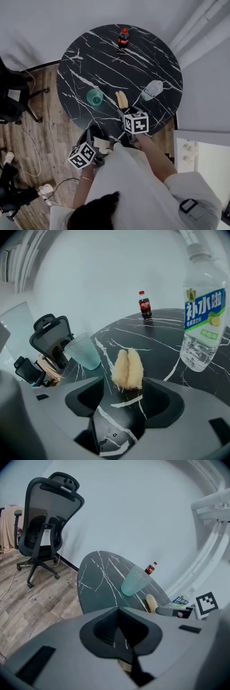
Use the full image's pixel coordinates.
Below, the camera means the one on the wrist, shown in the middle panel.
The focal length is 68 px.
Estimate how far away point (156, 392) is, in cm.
6.7
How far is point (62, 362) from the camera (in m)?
0.710
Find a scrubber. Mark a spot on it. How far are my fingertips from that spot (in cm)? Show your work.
Where the fingertips would meet: pixel (116, 376), depth ≈ 10.7 cm
Scrubber: pixel (127, 368), depth ≈ 13.0 cm
Forward = object depth − fingertip depth = 13.0 − 10.7 = 2.3 cm
Right of the fingertips ≈ 2.0 cm
Down from the fingertips ≈ -0.7 cm
Distance = √(forward² + right² + down²) = √(2.3² + 2.0² + (-0.7)²) = 3.1 cm
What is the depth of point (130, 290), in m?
0.601
